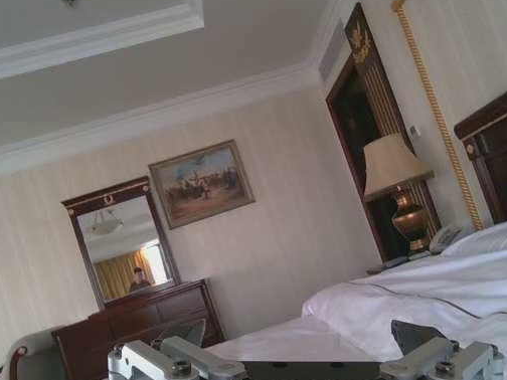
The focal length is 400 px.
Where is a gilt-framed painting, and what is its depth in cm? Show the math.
Position in the image: (200, 184)
Endpoints: (160, 197), (244, 169)
Size in the image = sqrt((244 - 160)^2 + (197 - 169)^2) = 89 px
True size: about 79.3 cm
Depth = focal length * true size / size in the image = 400 * 79.3 / 89 = 356.4 cm
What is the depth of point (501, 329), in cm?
56.5
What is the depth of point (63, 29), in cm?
242.6
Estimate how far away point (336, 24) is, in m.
3.03
